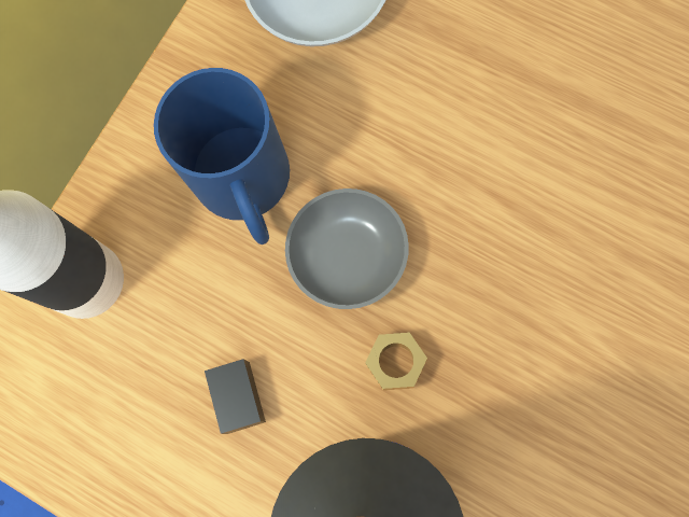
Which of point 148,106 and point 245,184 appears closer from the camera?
point 245,184

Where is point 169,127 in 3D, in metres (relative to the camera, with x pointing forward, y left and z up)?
(0.582, 0.121, 0.091)

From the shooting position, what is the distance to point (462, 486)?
1.957 feet

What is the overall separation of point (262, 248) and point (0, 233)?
214mm

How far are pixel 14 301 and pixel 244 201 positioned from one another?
221 mm

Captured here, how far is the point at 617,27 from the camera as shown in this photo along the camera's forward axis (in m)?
0.664

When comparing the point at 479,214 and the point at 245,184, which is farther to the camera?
the point at 479,214

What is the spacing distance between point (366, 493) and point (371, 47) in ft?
1.405

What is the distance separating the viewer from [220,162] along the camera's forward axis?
65.6 cm

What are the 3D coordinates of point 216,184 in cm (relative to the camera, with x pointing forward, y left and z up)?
(56.0, 8.5, 4.9)

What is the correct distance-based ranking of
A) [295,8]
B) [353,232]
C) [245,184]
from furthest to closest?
[295,8] > [353,232] > [245,184]

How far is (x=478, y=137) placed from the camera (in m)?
0.651

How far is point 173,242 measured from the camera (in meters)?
0.649

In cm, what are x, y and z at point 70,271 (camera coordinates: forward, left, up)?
(54.8, 17.9, -0.9)

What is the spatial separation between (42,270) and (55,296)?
49 millimetres

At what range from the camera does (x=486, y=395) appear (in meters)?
0.609

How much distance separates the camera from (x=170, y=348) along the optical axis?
0.631 meters

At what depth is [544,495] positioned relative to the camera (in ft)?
1.941

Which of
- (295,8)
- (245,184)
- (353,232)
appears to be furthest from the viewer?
(295,8)

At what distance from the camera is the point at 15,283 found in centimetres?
50.8

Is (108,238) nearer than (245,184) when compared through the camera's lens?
No

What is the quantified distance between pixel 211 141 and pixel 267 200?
7.4cm

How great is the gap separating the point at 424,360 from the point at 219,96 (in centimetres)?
23.9
